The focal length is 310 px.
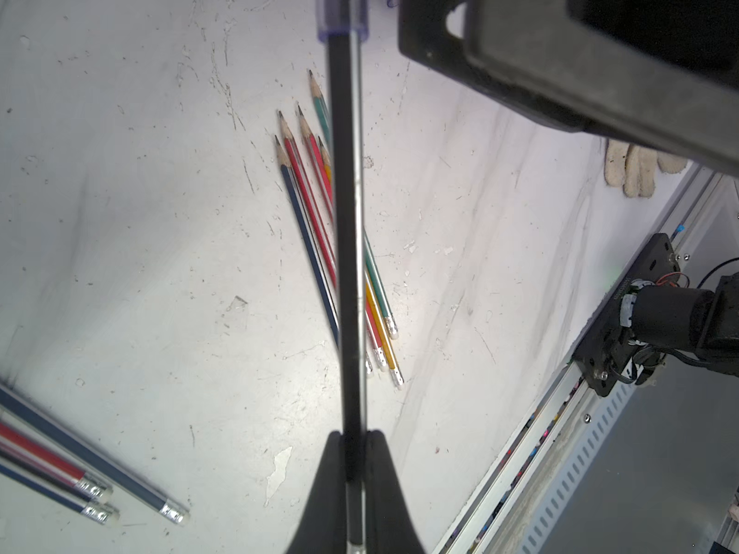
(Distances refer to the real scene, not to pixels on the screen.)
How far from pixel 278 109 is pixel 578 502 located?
1.597 feet

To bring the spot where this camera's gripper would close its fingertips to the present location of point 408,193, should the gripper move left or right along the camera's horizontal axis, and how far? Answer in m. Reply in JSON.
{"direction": "right", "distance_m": 0.033}

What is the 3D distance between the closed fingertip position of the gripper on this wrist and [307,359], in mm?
131

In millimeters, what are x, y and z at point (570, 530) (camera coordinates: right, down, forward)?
(228, 270, 365)

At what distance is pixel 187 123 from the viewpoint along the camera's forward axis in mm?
180

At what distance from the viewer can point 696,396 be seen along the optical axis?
47.2 centimetres

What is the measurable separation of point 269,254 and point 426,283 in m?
0.127

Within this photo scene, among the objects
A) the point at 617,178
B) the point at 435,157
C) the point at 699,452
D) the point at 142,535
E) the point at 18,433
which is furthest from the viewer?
the point at 699,452

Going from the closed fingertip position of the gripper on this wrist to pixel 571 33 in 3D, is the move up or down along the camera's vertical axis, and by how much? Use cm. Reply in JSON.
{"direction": "up", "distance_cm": 9.5}

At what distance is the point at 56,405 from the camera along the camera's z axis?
0.163 m

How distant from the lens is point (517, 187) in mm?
296

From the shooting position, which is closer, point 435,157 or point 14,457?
point 14,457

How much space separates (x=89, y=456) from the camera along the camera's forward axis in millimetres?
171

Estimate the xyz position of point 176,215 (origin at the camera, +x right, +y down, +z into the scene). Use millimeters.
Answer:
(-115, -34, 181)

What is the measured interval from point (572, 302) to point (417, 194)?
0.722 ft

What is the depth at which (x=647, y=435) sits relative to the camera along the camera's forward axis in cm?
42.1

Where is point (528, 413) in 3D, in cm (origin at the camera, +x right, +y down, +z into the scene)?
(16.3, 13.1, 32.6)

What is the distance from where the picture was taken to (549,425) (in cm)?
34.3

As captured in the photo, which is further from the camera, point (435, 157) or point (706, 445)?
point (706, 445)

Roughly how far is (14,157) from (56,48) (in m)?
0.057

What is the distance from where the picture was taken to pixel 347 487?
0.076 meters

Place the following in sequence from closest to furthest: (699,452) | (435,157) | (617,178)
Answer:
(435,157) < (617,178) < (699,452)

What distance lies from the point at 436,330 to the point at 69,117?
26.9cm

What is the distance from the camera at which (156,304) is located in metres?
0.179

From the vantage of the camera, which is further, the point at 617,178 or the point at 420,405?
the point at 617,178

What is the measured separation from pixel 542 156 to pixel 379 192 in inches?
7.20

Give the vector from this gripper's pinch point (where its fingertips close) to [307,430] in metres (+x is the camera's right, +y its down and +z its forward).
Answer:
(-0.042, 0.054, 0.128)
